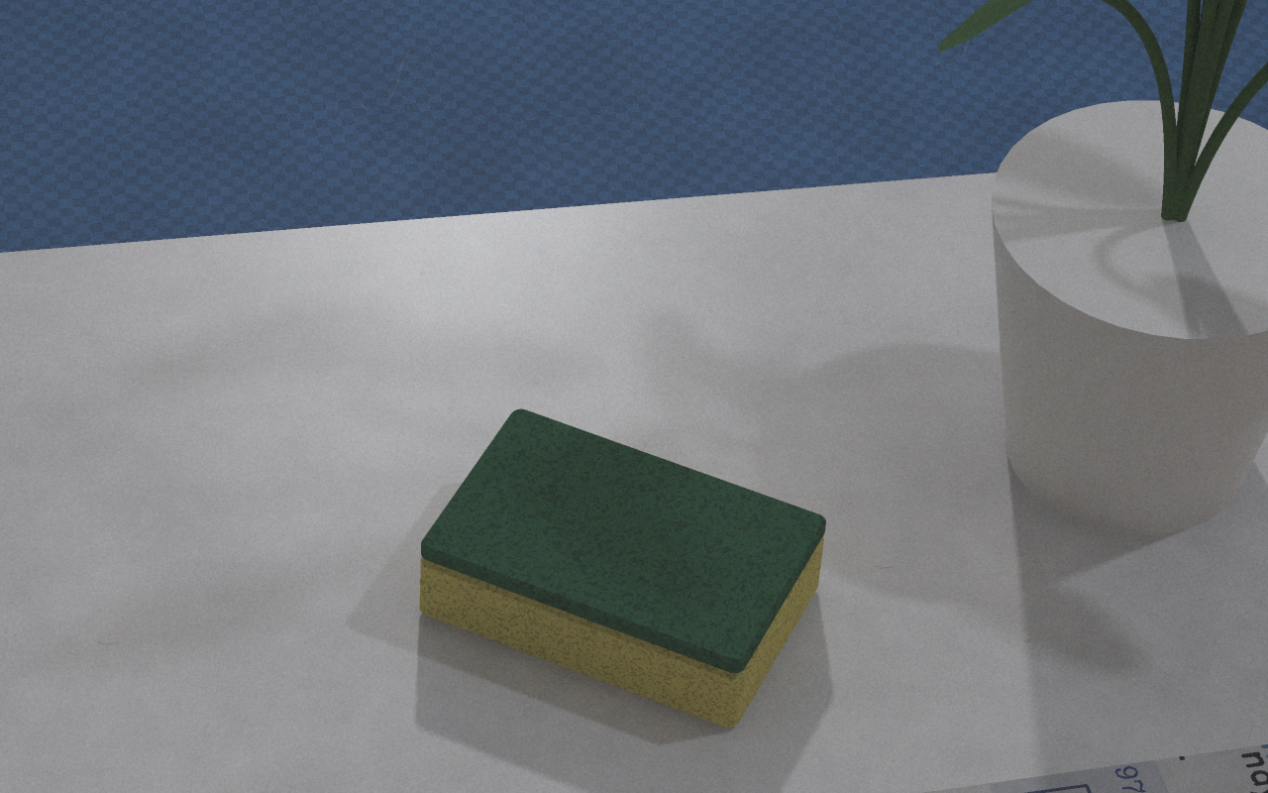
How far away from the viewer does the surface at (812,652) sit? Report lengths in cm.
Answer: 116.6 cm.
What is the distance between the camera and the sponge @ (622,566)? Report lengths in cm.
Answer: 114.5 cm.
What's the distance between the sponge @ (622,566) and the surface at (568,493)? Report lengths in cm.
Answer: 3.4 cm.
